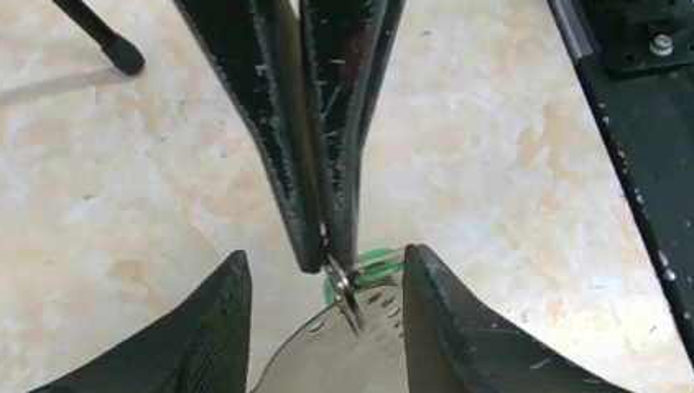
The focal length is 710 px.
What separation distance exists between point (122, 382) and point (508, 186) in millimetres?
345

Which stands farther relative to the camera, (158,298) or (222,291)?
(158,298)

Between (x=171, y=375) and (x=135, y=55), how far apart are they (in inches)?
16.11

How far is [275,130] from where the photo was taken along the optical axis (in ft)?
0.46

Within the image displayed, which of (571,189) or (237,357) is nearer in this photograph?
(237,357)

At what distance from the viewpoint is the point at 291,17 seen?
125mm

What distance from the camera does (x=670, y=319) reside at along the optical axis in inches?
14.06

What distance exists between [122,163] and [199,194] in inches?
2.19

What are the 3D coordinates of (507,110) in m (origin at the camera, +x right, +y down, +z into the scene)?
(0.096, -0.052, 0.430)

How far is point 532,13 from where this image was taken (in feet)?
1.54

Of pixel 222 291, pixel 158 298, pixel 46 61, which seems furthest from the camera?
pixel 46 61

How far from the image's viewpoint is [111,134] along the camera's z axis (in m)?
0.44

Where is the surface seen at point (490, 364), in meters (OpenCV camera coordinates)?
(0.018, 0.021, 0.090)

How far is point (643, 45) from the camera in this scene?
437 millimetres

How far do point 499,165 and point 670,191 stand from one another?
93 mm

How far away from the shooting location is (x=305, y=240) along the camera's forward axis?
0.16m

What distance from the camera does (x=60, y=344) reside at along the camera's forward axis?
36.8 centimetres
